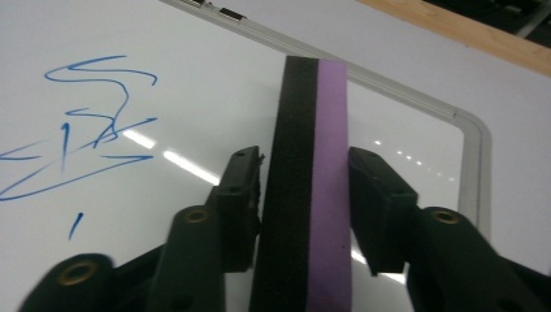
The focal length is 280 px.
The surface at (355, 55) is how far from the camera? Roughly is fine.
Answer: 22 cm.
The surface at (176, 30) is how far from the camera? Roughly is fine.
Answer: 20 cm.
The surface at (151, 258) is how far from the camera? Roughly is fine.
Answer: 7 cm.
The surface at (500, 72) is how far from the camera? Roughly is fine.
Answer: 24 cm.
The surface at (325, 29) is how far from the camera? Roughly is fine.
Answer: 24 cm.
